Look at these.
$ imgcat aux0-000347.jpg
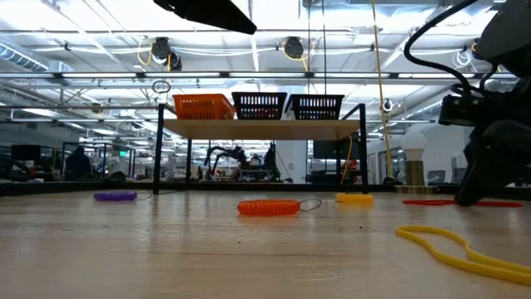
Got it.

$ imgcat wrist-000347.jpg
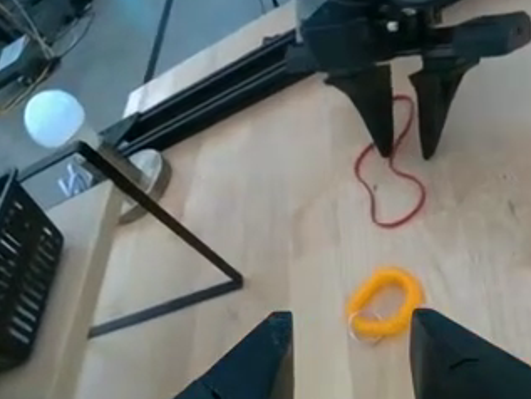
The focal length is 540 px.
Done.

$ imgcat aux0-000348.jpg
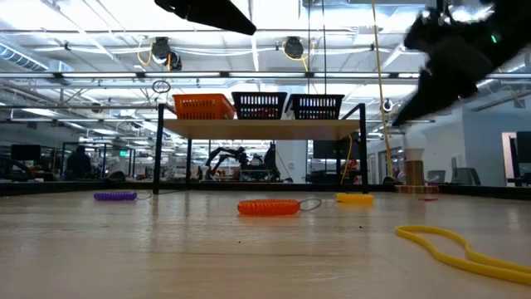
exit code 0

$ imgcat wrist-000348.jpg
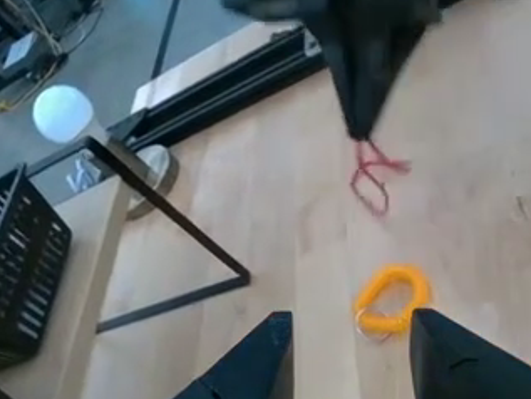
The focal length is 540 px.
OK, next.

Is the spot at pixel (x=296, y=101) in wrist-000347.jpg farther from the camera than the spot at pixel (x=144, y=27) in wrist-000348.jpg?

No.

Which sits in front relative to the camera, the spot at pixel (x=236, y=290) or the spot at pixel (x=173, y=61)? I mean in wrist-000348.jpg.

The spot at pixel (x=236, y=290).

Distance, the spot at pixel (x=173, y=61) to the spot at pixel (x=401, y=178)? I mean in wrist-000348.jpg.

283.2 centimeters.

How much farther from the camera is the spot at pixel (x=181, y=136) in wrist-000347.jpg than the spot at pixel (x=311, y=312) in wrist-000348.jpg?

26.1 centimeters.

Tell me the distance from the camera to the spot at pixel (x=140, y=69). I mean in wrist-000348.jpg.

328.7 centimeters.

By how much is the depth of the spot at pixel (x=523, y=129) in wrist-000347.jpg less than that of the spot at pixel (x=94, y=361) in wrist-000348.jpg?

12.5 centimeters.

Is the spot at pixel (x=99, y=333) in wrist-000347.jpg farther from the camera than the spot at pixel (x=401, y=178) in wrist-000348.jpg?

Yes.

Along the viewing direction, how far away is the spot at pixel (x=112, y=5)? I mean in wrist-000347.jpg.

430.6 centimeters.

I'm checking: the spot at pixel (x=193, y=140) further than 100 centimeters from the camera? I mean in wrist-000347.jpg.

No.

